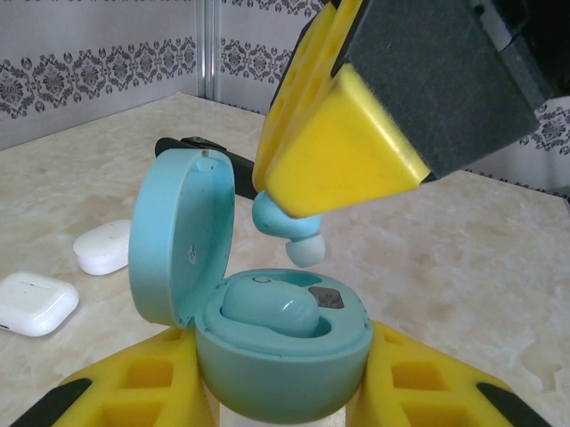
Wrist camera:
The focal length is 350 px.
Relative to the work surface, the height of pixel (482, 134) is 7.9 in.
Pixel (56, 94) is 2.0 in above the work surface.
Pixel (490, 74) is 8.4 in above the work surface.
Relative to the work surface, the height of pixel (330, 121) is 7.9 in.
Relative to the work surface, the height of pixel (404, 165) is 7.6 in.
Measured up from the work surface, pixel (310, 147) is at 7.6 in.
